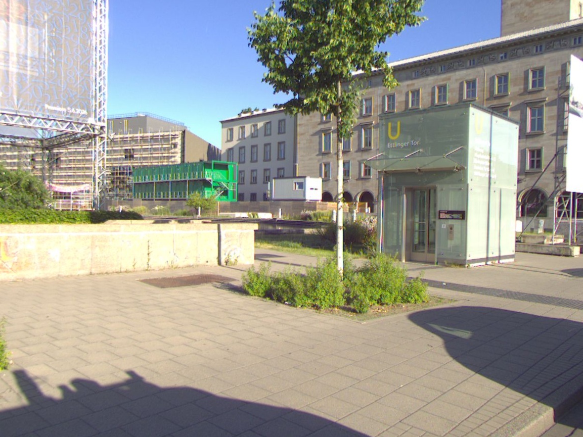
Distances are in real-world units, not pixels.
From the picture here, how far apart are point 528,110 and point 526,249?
41.6m

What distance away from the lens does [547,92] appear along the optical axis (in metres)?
55.0

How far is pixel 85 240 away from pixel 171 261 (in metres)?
1.95

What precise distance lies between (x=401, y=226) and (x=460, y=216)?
195cm

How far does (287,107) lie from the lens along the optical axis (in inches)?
340

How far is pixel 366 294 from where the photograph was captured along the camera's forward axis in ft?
24.2

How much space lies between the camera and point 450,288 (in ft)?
30.9

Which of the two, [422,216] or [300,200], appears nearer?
[422,216]

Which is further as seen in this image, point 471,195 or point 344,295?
point 471,195

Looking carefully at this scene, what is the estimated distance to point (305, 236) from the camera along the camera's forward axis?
2097cm

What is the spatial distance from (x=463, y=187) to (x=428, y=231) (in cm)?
174

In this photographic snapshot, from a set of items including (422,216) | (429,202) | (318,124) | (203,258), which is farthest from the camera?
(318,124)

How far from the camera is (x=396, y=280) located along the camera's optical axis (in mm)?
7934

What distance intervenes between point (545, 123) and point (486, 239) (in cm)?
4649

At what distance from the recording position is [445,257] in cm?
1410

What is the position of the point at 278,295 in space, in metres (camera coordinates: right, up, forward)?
(-0.20, -1.15, 7.75)

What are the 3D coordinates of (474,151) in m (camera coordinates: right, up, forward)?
(4.79, 1.71, 13.70)

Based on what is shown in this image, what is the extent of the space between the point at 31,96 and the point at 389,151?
10.8 m

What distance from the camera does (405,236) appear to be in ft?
49.1

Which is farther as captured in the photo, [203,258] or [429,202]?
[429,202]

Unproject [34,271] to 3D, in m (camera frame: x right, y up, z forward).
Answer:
(-4.49, -0.89, 8.42)

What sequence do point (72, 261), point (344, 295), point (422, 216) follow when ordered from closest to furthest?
point (344, 295)
point (72, 261)
point (422, 216)

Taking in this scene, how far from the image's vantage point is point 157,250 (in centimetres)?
1019
